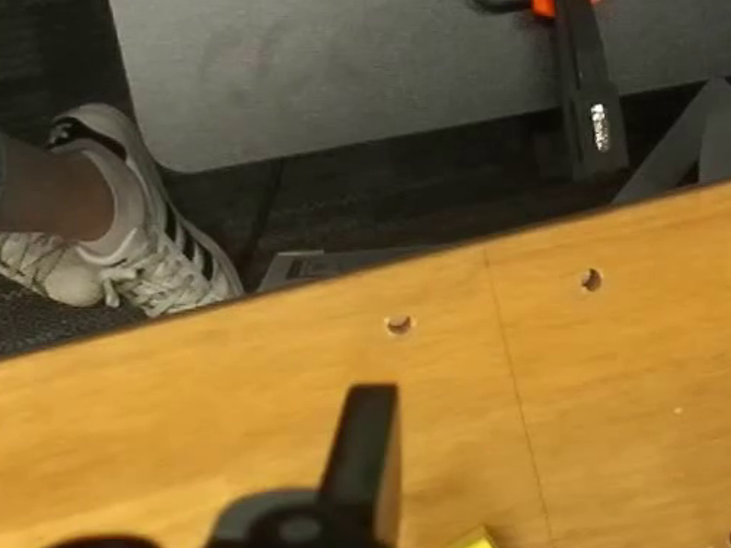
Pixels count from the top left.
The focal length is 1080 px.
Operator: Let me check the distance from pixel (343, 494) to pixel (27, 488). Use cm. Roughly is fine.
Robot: around 35 cm
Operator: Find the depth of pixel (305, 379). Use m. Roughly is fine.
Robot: around 0.44 m
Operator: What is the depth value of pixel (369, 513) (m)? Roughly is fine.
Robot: around 0.12 m
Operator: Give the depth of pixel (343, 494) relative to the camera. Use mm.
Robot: around 125 mm
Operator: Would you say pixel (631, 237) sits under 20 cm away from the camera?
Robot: no
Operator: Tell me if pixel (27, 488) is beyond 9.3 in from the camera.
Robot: yes
